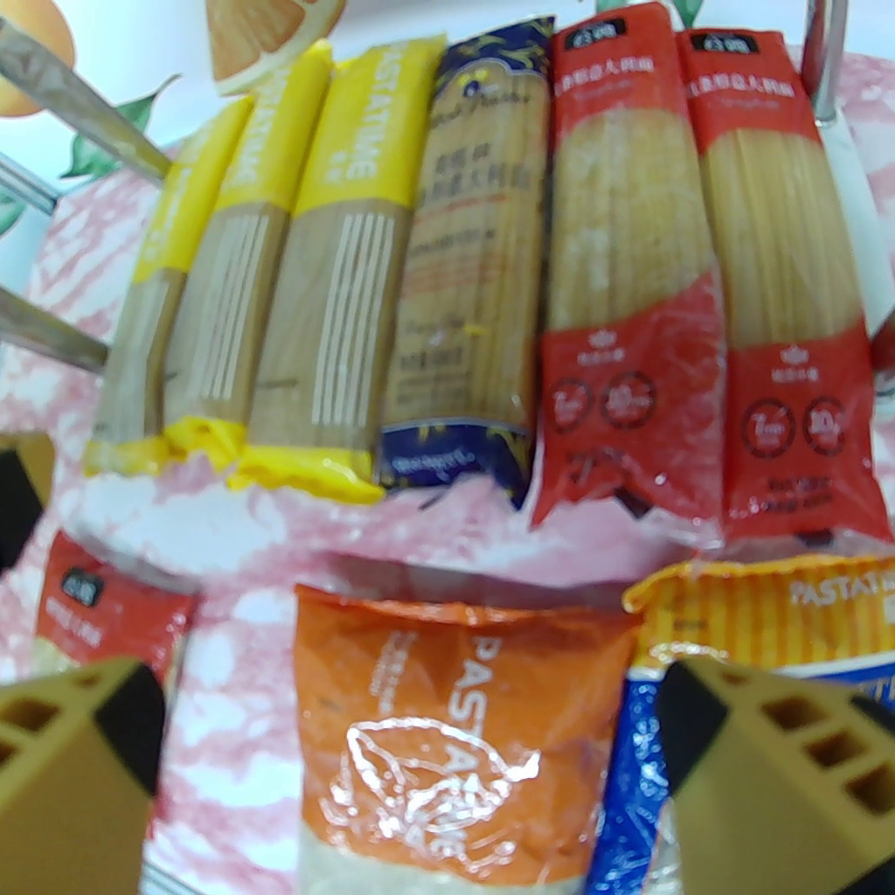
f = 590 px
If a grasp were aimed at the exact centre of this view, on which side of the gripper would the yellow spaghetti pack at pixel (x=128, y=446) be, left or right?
Left.
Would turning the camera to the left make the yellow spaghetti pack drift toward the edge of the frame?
No.
